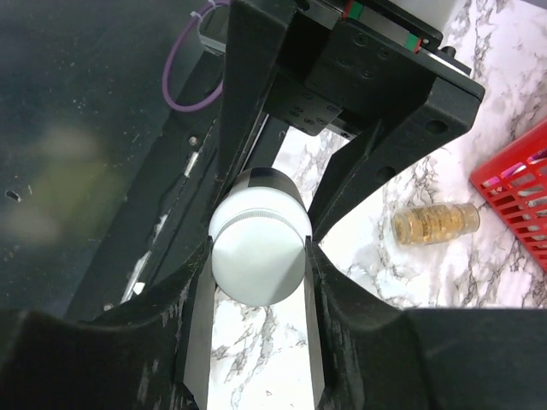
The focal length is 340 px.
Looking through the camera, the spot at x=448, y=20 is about 11.5 centimeters away.
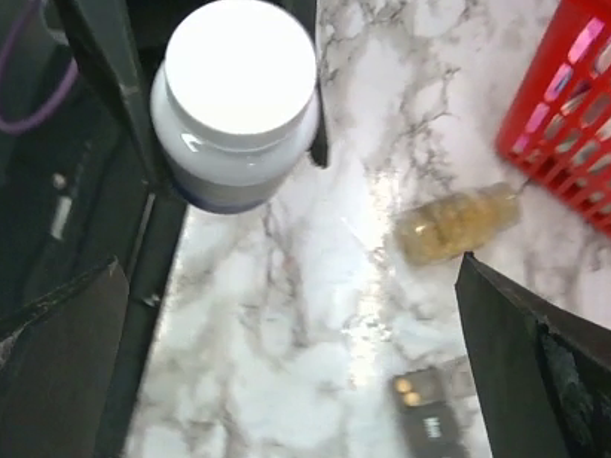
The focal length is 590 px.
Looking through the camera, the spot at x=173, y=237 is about 48.9 centimeters away.
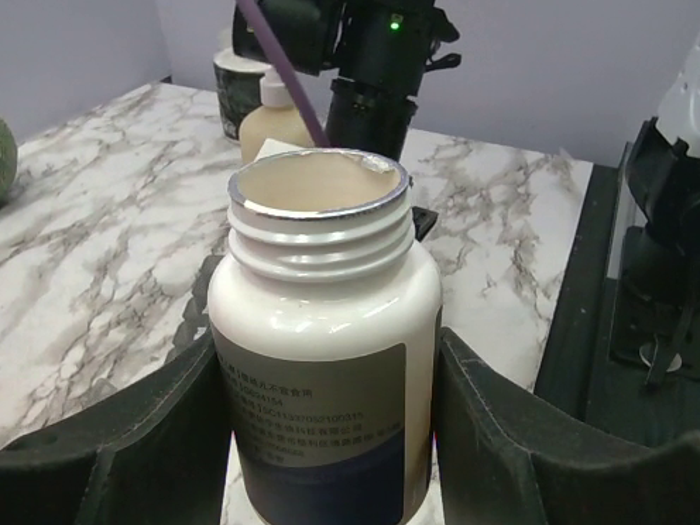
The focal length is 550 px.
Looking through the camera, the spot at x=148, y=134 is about 76.1 centimeters away.
